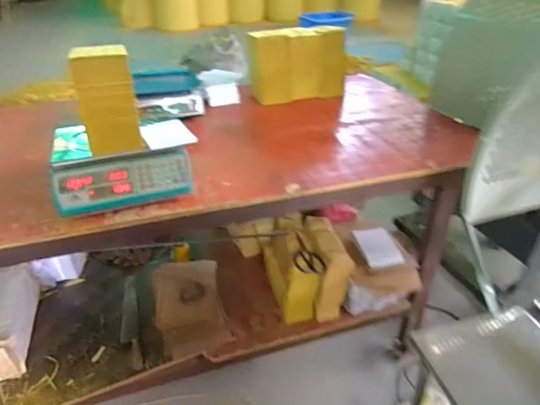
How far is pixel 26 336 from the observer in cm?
123.7

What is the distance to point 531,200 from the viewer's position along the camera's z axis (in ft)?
3.234

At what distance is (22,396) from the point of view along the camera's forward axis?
106.5 cm

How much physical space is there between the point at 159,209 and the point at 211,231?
27.95 inches

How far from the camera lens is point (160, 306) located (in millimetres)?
1154

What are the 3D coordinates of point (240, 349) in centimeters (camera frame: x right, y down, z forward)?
(-9.0, 45.4, 121.2)

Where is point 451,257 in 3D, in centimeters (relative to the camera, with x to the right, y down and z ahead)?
(65.8, 19.9, 142.2)

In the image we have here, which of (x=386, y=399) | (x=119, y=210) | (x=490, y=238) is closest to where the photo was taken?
(x=119, y=210)

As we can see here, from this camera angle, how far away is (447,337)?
115.5cm

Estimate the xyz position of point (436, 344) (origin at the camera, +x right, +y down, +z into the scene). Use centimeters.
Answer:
(49.9, 42.4, 117.8)

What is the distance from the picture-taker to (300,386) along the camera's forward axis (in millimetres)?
1449

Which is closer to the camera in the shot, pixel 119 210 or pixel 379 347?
pixel 119 210

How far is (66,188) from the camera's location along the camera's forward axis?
0.855 meters

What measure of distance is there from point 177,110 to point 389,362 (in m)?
1.176

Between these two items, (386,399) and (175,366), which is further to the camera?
(386,399)

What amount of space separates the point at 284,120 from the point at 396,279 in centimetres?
68.7

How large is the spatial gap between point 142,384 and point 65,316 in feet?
1.378

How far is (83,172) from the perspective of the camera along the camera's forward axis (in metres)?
0.879

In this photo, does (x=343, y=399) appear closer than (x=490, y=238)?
Yes

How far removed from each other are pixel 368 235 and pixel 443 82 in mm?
611

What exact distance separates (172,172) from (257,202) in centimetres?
20.9

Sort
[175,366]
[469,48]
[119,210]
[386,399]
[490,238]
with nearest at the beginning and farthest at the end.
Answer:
1. [119,210]
2. [175,366]
3. [469,48]
4. [386,399]
5. [490,238]

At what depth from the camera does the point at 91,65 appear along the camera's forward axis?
2.675 ft
